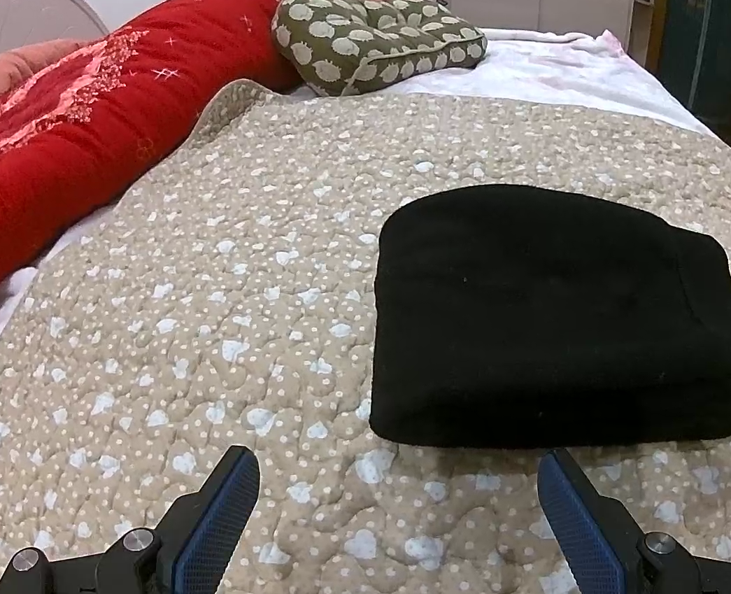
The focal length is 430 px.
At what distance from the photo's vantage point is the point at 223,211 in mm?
376

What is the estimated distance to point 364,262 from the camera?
293 mm

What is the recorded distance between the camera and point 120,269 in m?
0.316

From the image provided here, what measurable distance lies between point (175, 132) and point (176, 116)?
2.2 centimetres

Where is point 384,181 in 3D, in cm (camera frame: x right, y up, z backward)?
(1.6, 10.4, -37.7)

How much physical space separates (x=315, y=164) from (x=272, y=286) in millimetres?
190

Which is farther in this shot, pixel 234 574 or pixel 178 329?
pixel 178 329

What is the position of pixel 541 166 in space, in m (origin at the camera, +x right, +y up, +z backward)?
(0.165, 0.130, -0.378)

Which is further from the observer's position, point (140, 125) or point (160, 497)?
point (140, 125)

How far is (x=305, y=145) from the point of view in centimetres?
47.0

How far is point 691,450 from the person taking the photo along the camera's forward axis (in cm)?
16.2

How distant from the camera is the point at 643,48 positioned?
1.957m

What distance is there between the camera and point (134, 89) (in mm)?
450

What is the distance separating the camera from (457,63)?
0.730 metres

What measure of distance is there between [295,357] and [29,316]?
0.835ft

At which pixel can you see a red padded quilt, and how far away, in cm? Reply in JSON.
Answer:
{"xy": [52, 157], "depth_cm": 35.9}

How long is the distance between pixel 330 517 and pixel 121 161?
1.508 ft

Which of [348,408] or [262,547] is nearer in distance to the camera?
[262,547]
